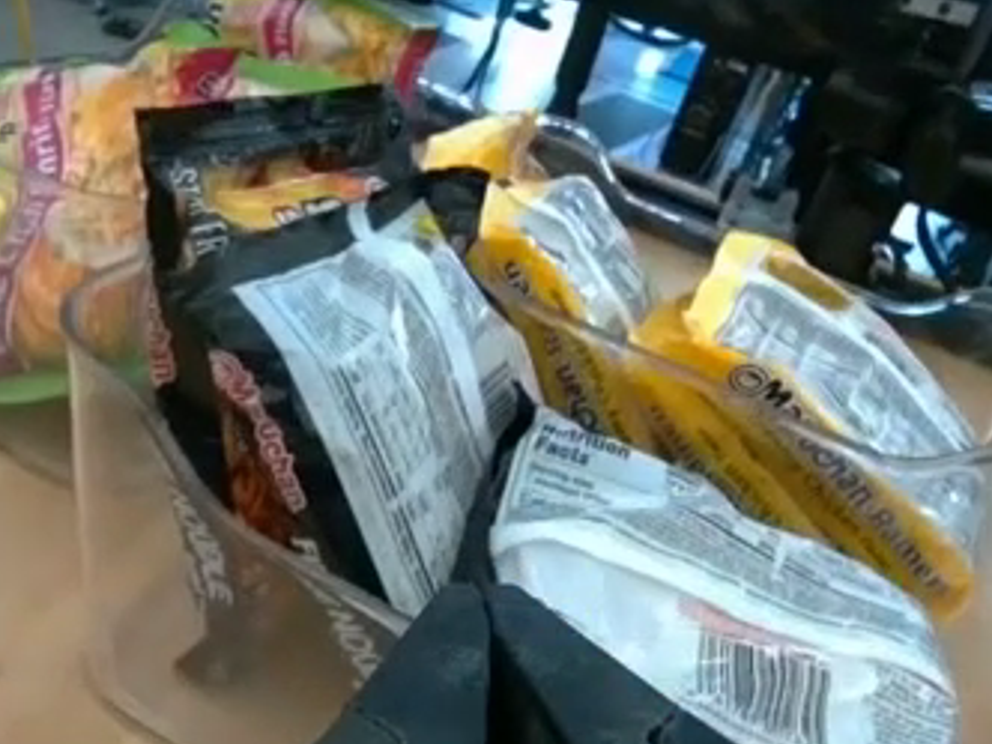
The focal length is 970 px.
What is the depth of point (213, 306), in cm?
21.3
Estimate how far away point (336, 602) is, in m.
0.233
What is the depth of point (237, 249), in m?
0.223
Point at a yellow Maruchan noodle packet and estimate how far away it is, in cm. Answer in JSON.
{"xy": [790, 345], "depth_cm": 34.5}
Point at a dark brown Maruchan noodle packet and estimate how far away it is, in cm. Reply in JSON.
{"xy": [360, 345], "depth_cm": 23.0}
